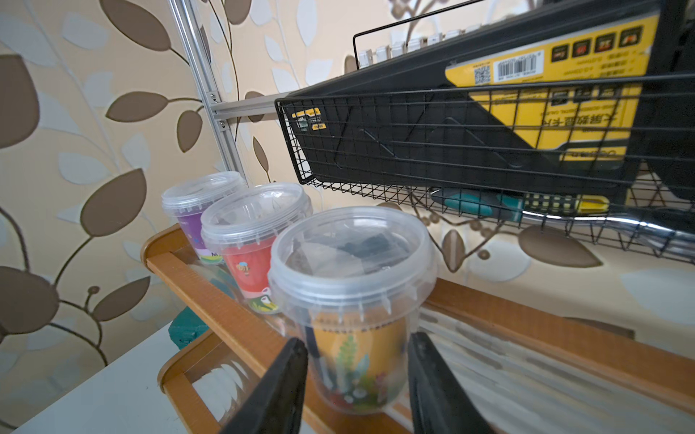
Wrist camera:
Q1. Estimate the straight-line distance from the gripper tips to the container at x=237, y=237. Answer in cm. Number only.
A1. 8.7

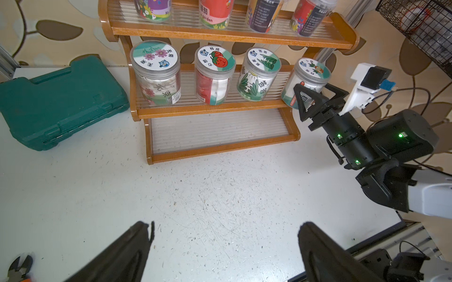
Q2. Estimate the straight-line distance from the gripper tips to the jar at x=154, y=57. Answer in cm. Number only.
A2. 29.4

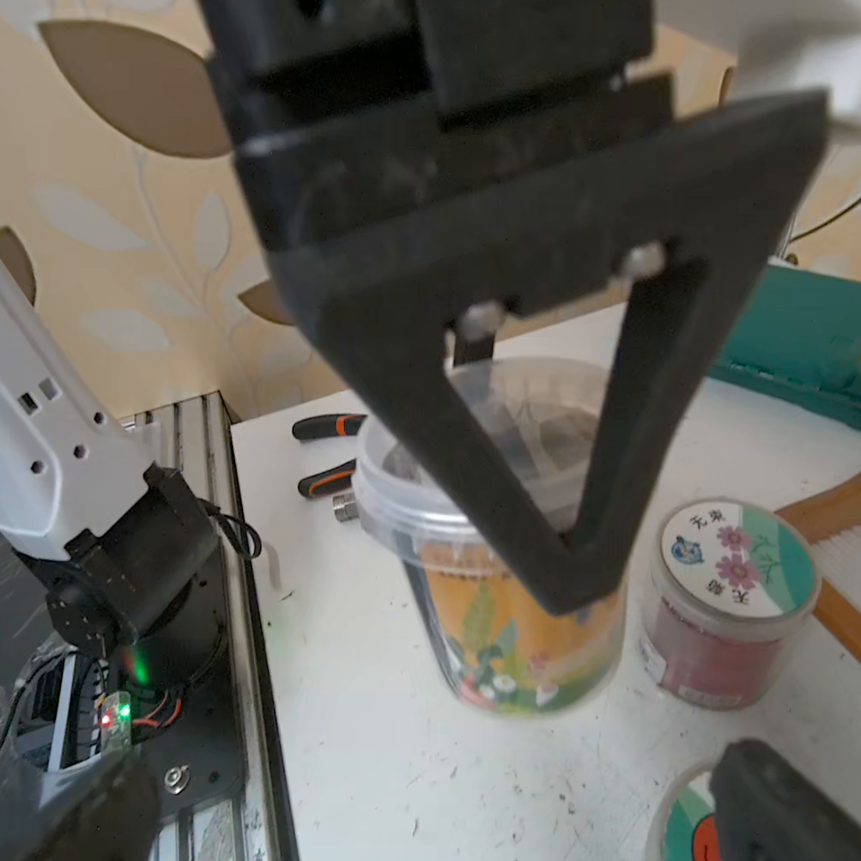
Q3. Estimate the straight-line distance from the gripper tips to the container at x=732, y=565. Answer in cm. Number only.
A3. 27.2

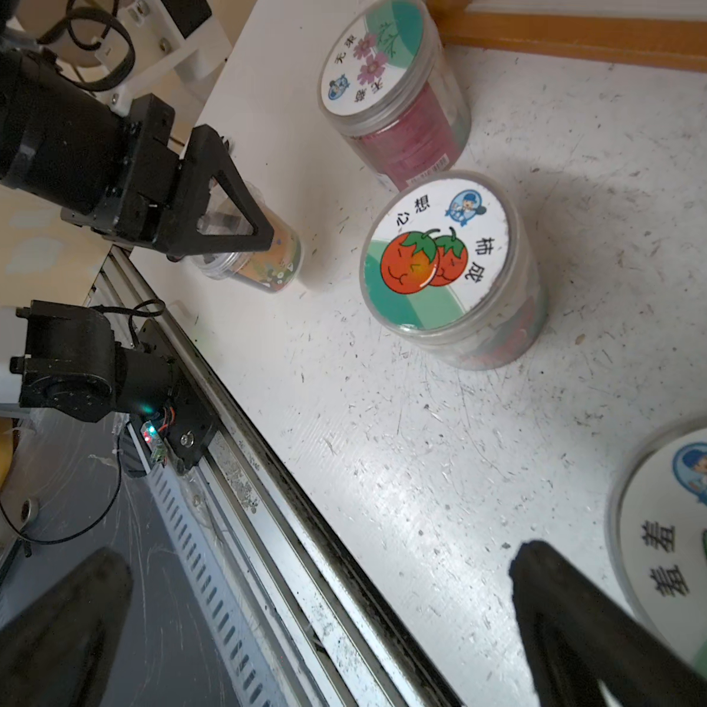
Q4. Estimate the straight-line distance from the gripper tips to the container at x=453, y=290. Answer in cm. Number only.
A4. 13.3

